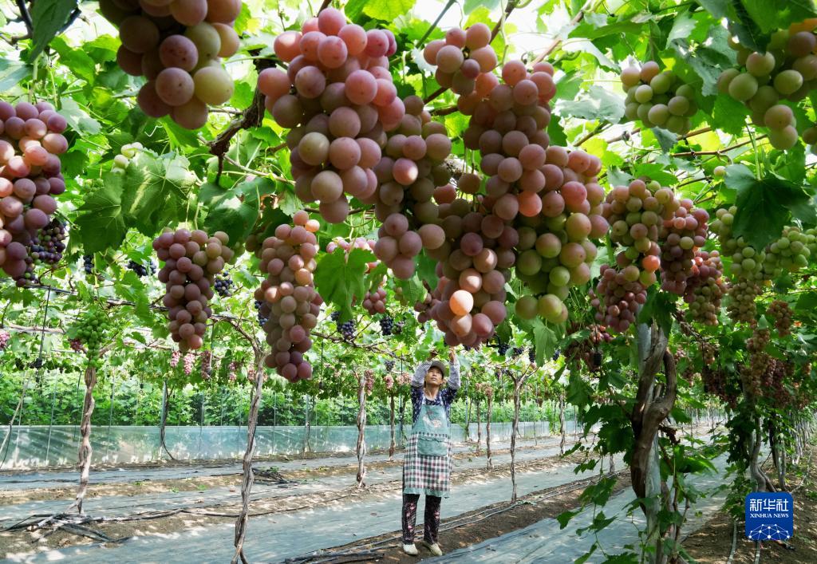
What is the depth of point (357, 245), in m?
2.166
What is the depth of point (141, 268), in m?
5.961
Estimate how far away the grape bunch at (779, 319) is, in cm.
471.9
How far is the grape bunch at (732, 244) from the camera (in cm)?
268.6
